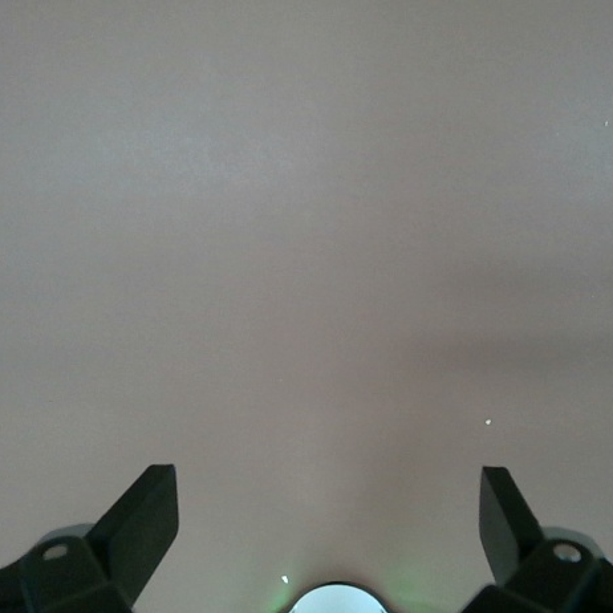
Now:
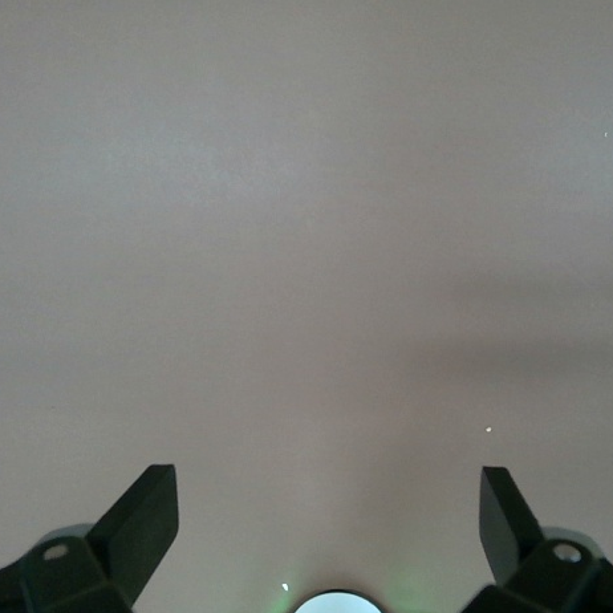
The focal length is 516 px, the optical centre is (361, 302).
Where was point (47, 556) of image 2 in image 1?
on the gripper
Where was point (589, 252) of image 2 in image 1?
[590, 243]
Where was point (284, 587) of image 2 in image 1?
[284, 579]
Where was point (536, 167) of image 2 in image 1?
[536, 157]
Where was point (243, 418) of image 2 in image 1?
[241, 412]
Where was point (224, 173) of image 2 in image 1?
[220, 164]
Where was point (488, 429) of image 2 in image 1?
[488, 421]
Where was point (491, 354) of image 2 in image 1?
[491, 347]
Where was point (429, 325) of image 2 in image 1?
[428, 318]
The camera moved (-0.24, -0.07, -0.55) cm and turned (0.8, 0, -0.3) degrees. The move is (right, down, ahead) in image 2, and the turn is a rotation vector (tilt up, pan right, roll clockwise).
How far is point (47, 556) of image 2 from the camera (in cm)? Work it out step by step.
In image 1: it moves with the camera, so can't triangulate
Depth by eye ≈ 10.2 cm
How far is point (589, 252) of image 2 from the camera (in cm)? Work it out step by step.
In image 1: (590, 243)
Lens distortion: small
Corrected for the turn = (590, 243) rotated by (-0.8, 0, 0.3) degrees = (590, 251)
Shift in x = 590 − 589 = 1 px, too small to triangulate
Depth by eye ≈ 63.6 cm
